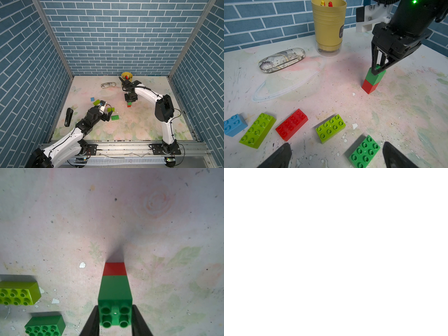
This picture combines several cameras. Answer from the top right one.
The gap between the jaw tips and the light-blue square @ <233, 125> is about 0.256 meters.
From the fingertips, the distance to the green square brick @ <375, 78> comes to 0.202 meters.
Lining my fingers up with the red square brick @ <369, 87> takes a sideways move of 0.100 meters to the right.
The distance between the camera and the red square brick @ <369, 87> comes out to 0.279 meters.
